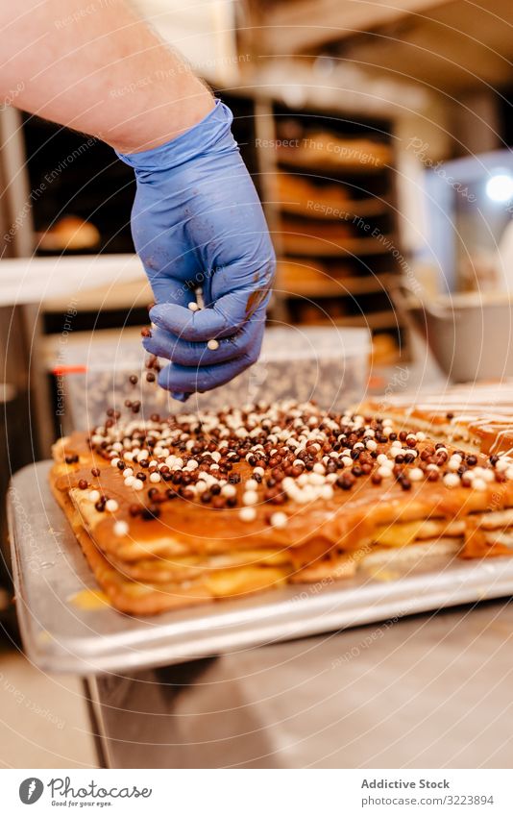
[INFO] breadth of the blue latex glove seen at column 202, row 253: 8 centimetres
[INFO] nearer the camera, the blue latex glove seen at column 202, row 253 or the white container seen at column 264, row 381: The blue latex glove
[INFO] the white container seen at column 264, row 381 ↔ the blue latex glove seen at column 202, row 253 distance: 18 centimetres
